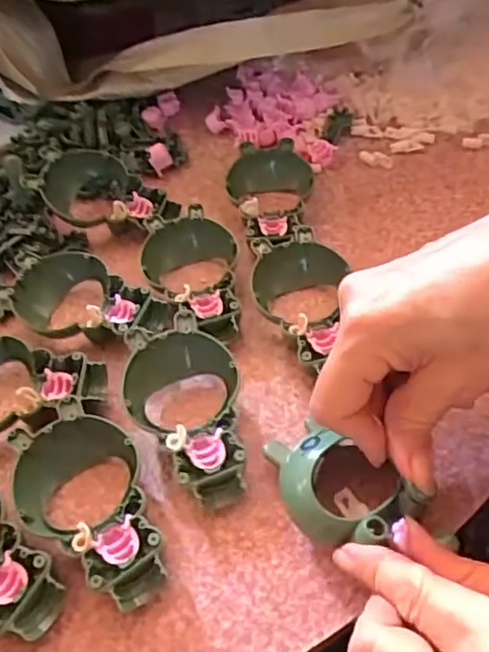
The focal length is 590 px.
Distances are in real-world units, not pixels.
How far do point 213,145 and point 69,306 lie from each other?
7.47 inches

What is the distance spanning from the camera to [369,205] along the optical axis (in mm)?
414

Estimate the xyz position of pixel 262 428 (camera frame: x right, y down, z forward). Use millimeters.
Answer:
(10, 55, 312)

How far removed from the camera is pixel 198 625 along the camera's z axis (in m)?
0.256

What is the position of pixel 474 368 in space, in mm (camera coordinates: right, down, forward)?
(86, 16, 220)

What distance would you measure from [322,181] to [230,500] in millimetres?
251

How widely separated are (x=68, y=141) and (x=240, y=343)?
231mm

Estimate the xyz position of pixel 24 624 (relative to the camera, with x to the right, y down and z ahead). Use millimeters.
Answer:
(-93, 126, 248)

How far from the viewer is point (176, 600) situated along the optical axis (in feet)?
0.863

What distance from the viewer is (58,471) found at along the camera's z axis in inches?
11.56

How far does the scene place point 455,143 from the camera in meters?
0.445

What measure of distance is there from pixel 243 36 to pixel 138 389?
0.938 ft

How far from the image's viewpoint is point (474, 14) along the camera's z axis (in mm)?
431

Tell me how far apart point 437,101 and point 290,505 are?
34.7cm

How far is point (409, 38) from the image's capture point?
1.438 feet

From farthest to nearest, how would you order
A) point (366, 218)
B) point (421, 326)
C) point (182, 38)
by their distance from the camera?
point (182, 38), point (366, 218), point (421, 326)

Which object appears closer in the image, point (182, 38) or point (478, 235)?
point (478, 235)

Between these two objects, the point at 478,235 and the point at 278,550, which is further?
the point at 278,550

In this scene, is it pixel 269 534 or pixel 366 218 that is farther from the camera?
pixel 366 218

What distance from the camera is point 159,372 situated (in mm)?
324

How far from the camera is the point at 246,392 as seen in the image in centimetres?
32.8

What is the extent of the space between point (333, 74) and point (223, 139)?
4.24 inches

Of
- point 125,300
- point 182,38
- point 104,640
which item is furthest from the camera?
point 182,38
